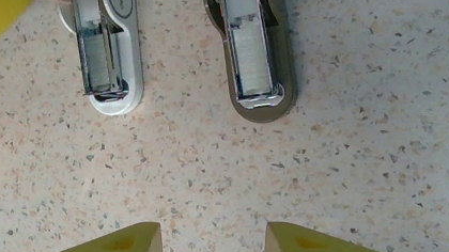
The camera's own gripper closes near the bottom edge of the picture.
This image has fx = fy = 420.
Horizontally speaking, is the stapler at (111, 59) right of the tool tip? no
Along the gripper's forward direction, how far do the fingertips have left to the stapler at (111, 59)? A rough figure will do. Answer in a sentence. For the fingertips to be even with the stapler at (111, 59), the arm must advance 11 centimetres.
